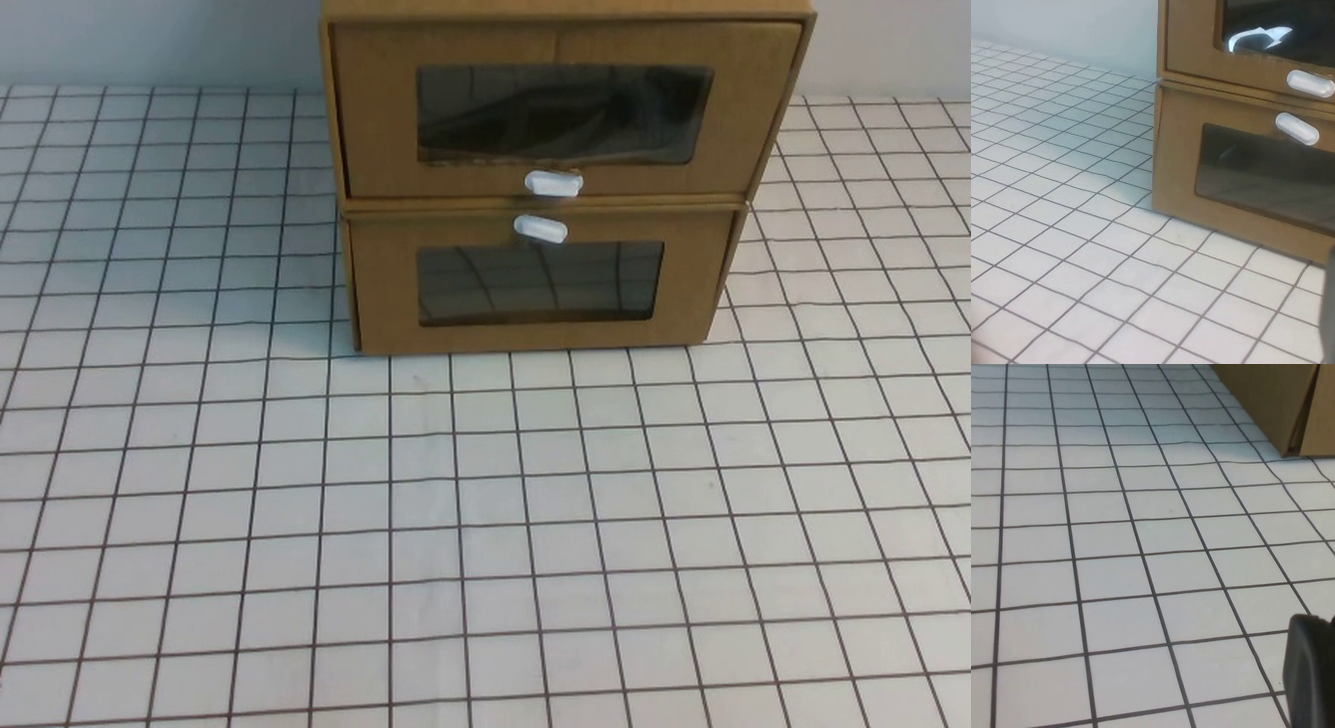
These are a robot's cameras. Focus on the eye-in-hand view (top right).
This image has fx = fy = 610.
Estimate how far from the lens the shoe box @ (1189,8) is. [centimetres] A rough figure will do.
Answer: 53 centimetres
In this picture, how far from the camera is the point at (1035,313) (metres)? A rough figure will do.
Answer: 0.49 metres
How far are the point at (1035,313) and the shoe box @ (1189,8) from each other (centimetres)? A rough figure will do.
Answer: 29 centimetres
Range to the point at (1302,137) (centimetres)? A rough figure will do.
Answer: 50 centimetres
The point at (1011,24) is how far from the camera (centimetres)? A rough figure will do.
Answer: 114 centimetres
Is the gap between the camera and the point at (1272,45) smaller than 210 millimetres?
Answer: no
